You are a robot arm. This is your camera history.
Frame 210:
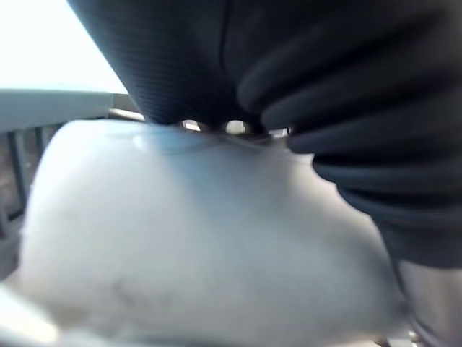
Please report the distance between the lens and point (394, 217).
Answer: roughly 7.6 centimetres
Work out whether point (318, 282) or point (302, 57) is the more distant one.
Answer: point (318, 282)
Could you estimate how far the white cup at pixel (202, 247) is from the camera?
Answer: roughly 9.0 centimetres
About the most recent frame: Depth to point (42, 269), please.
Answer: roughly 9.0 centimetres
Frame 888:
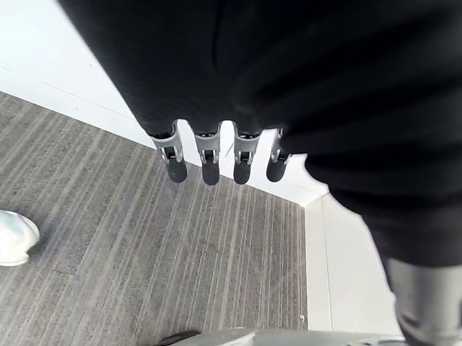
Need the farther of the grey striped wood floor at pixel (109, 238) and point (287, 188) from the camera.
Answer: point (287, 188)
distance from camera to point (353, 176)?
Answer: roughly 6.5 centimetres
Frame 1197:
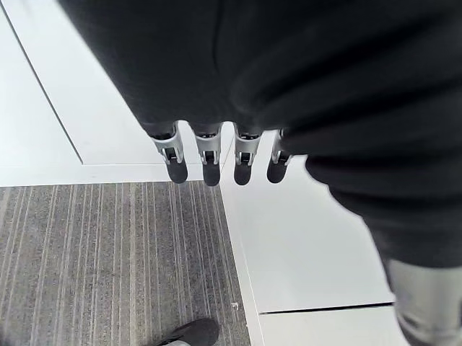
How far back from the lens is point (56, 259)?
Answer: roughly 52.1 centimetres
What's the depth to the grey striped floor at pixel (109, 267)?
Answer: roughly 53.7 centimetres
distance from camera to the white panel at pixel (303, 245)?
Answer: roughly 32.0 centimetres
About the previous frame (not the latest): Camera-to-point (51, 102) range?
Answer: roughly 57.2 centimetres
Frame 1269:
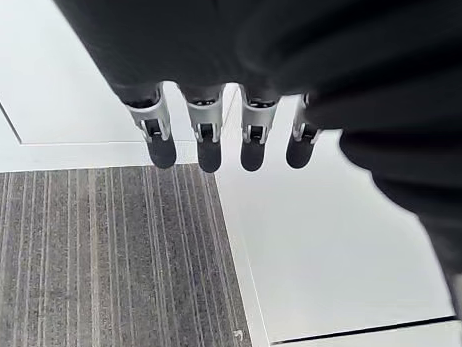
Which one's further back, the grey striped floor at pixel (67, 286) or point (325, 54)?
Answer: the grey striped floor at pixel (67, 286)
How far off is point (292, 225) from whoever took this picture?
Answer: roughly 40.3 centimetres
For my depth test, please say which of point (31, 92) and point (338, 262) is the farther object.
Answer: point (31, 92)
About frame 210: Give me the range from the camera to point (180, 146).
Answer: roughly 10.9 centimetres
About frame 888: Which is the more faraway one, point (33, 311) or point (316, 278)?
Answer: point (316, 278)
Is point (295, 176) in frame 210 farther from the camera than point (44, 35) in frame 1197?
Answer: nope
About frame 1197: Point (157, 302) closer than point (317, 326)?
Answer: nope
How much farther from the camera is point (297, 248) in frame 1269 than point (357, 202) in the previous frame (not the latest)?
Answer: 32.6 centimetres
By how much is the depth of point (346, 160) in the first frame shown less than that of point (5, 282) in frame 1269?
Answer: 46.5 centimetres
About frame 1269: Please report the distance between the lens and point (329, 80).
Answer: roughly 6.8 centimetres
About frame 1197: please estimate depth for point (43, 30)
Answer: roughly 27.9 centimetres
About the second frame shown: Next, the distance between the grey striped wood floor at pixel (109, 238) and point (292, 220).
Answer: roughly 56.9 centimetres
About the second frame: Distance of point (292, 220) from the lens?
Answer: roughly 78.3 centimetres
